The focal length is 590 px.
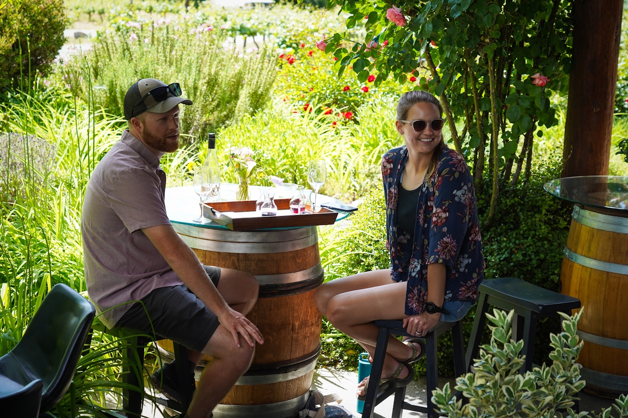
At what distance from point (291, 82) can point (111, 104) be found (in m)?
2.46

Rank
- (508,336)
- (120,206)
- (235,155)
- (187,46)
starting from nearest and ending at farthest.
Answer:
(508,336), (120,206), (235,155), (187,46)

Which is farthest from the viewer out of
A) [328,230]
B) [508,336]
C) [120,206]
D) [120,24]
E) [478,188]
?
[120,24]

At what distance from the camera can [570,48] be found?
3.54 meters

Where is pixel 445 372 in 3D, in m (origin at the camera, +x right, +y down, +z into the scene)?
(0.73, 0.90, 3.27)

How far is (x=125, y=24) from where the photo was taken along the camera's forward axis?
1039 cm

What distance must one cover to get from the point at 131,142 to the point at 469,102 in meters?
2.07

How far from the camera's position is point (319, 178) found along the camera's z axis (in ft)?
9.09

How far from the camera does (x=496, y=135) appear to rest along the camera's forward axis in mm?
3365

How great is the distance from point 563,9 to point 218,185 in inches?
91.8

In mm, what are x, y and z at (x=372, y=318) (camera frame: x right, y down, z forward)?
(247, 463, 2486)

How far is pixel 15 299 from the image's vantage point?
2848 mm

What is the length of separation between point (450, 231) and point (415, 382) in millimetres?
1218

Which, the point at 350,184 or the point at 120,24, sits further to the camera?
the point at 120,24

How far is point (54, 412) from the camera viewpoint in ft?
6.72

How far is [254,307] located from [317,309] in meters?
0.32

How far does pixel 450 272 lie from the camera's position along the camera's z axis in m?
2.45

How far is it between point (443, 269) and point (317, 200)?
818 millimetres

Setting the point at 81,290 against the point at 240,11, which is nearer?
the point at 81,290

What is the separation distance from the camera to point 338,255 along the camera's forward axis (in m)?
3.88

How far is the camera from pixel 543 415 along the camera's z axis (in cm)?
118

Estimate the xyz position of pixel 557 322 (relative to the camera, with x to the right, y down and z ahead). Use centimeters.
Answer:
(132, 61, 319)

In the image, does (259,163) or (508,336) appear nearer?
(508,336)
